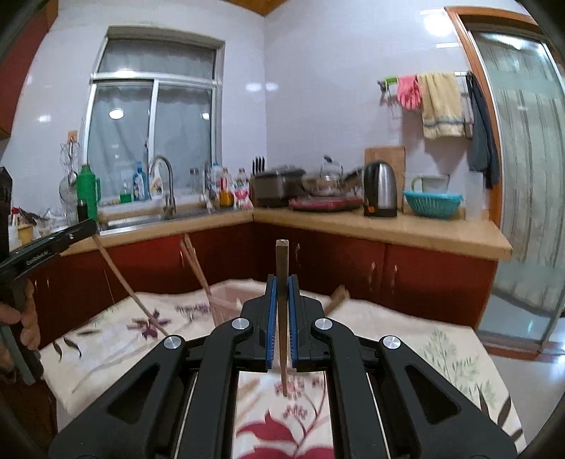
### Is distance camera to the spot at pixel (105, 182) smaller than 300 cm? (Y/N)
Y.

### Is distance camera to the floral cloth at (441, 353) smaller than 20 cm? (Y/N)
N.

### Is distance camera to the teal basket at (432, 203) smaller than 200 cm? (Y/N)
Y.

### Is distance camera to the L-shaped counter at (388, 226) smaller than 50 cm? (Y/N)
N.

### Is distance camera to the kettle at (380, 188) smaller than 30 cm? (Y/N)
N.

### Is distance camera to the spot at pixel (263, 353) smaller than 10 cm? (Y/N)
Y.

